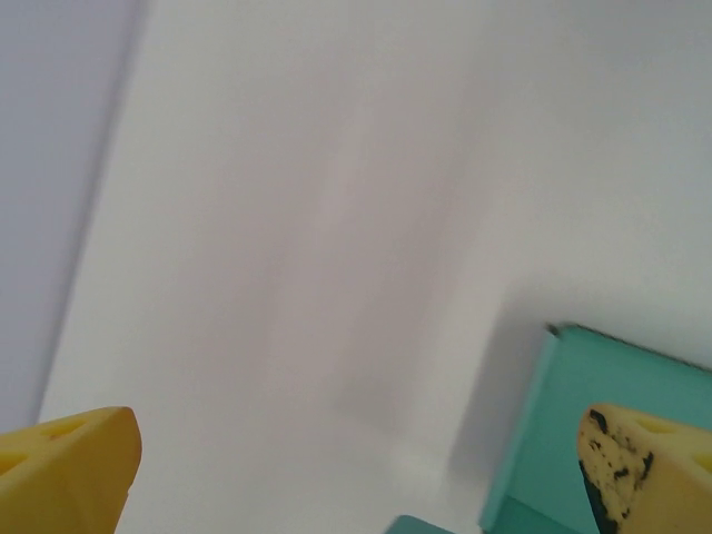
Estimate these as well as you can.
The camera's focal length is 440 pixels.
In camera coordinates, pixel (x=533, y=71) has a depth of 24.6 centimetres.
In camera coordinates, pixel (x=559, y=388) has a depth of 23.2 centimetres.
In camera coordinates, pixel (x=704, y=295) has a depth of 20.5 centimetres.
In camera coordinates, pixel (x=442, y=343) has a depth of 26.4 centimetres.
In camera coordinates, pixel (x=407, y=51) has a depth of 28.3 centimetres.
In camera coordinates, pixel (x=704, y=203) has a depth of 20.7 centimetres.
